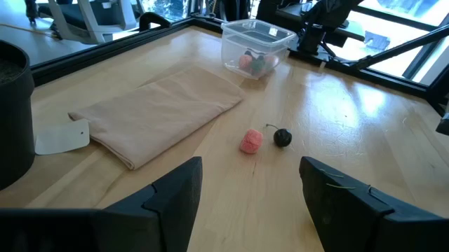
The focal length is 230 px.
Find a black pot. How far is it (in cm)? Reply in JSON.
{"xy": [16, 89], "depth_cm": 15.8}
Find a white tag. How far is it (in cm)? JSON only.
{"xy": [61, 138], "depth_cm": 23.0}
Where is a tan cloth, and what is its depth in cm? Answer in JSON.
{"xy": [142, 121], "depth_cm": 27.9}
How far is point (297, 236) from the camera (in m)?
0.212
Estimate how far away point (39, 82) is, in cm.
31.1
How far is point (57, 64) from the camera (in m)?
0.337
